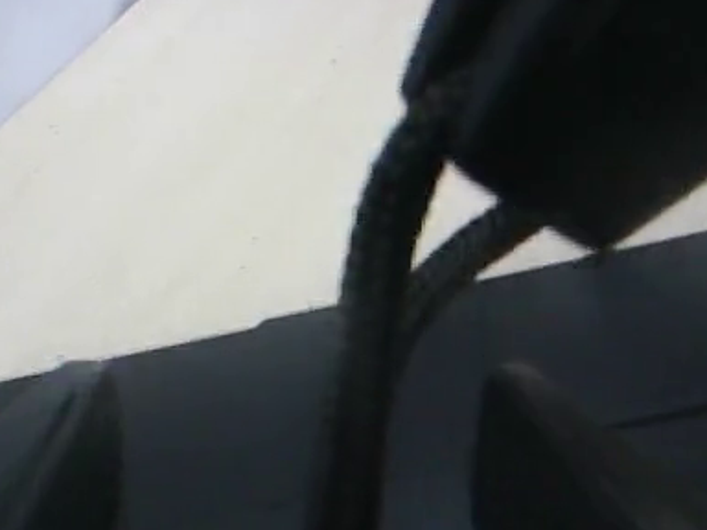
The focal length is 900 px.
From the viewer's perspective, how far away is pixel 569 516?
89 mm

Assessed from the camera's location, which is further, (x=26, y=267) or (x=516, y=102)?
(x=26, y=267)

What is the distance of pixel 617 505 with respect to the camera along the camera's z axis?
0.084 meters

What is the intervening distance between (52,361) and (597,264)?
209 mm

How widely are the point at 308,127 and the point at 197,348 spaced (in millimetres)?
209

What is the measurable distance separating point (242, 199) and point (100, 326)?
0.295ft

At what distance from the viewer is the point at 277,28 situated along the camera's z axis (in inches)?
20.89

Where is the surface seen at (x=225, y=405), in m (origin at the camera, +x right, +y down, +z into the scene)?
(-0.034, 0.038, 0.243)

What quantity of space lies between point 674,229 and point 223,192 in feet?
0.636

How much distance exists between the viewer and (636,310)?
0.251 meters

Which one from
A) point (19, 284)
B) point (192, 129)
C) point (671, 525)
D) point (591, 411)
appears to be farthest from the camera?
point (192, 129)

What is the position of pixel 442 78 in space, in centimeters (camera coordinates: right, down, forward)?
(1.0, -2.1, 10.0)

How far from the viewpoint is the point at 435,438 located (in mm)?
228

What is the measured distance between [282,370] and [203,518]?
0.156 feet

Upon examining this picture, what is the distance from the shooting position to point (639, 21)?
0.082 meters

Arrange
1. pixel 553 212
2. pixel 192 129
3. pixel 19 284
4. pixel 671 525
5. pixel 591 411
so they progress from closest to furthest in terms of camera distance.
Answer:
pixel 671 525, pixel 553 212, pixel 591 411, pixel 19 284, pixel 192 129

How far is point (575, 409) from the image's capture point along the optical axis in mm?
103

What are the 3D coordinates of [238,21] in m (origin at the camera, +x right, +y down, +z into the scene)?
(-0.070, -0.149, 0.545)

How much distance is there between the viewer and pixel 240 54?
0.513 m

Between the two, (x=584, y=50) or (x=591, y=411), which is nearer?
(x=584, y=50)

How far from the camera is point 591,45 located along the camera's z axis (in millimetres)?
85

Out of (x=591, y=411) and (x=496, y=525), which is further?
(x=591, y=411)

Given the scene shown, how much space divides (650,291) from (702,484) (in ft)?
0.199
